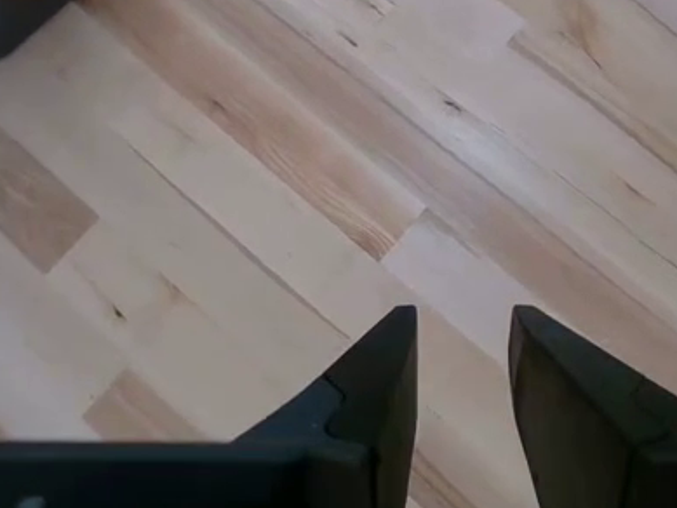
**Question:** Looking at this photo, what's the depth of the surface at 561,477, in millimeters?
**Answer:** 77 mm.

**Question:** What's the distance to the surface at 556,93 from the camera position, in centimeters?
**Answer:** 32.7 cm.

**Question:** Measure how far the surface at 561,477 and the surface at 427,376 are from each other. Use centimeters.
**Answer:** 24.8 cm.

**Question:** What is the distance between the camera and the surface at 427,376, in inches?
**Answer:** 12.6 in.

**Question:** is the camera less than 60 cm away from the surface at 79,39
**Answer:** Yes.

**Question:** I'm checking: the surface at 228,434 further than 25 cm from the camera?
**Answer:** Yes.

